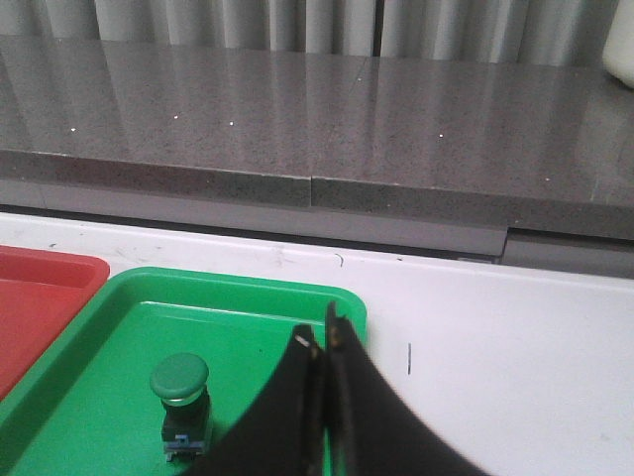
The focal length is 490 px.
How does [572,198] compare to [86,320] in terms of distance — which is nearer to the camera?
[86,320]

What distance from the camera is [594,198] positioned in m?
0.516

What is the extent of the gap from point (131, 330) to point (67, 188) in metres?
0.260

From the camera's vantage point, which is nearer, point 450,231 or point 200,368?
point 200,368

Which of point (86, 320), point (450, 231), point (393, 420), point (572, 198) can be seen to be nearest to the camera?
point (393, 420)

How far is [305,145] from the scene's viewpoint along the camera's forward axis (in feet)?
2.088

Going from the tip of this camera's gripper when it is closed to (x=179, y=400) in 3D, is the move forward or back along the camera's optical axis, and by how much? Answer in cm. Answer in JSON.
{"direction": "forward", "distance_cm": 20.3}

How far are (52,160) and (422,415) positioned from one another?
51.3 centimetres

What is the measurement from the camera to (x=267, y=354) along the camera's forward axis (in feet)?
1.468

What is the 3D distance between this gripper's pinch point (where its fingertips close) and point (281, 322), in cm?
37.5

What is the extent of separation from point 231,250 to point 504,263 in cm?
32.8

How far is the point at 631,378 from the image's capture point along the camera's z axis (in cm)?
43.2

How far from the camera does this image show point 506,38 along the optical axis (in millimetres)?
1029

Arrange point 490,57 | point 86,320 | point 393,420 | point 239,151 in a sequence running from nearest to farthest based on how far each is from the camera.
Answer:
1. point 393,420
2. point 86,320
3. point 239,151
4. point 490,57

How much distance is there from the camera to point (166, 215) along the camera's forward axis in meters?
0.631

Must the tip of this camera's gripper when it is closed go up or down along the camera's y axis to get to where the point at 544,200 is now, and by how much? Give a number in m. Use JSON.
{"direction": "up", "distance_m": 0.059}

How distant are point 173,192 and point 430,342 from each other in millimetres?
347

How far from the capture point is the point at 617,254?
54.8cm

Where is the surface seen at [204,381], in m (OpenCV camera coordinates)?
(-0.073, 0.103, 0.328)

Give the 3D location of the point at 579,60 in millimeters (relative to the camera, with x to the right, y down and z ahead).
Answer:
(552, -345, 1025)

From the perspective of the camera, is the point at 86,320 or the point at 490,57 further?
the point at 490,57

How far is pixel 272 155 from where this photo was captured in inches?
24.02

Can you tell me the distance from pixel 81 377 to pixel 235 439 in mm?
408

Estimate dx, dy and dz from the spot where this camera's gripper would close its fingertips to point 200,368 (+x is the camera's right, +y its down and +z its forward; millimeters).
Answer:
(-80, 64, 216)

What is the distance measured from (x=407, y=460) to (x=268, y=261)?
52.1 cm

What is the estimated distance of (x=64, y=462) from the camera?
0.352 metres

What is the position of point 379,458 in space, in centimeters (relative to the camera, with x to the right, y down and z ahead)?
(0.9, 3.0, 6.4)
